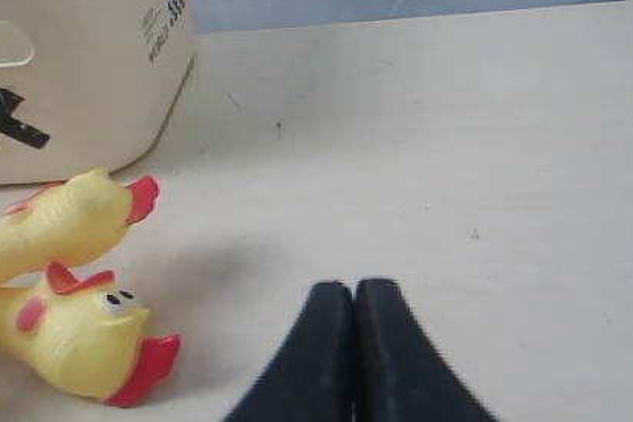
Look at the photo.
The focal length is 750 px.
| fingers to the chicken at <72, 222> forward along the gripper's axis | 22.0 cm |
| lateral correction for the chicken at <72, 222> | left |
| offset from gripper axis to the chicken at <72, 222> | 12.9 cm to the left, then 9.2 cm down |
